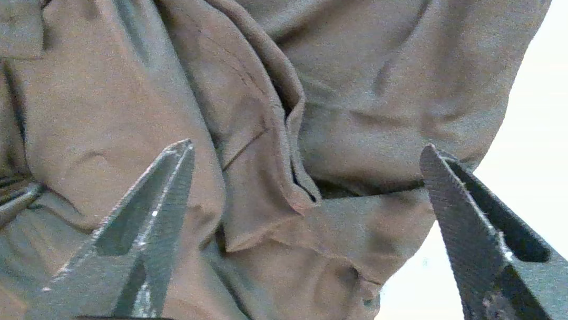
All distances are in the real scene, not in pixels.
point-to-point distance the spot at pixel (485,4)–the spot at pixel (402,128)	2.3 in.
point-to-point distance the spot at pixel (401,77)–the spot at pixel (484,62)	1.3 in.
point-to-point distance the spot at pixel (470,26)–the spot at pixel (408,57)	1.0 in.
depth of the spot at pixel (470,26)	5.4 in.
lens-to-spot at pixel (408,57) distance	5.7 in.
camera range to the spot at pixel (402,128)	6.2 in.
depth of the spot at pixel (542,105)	6.0 in.
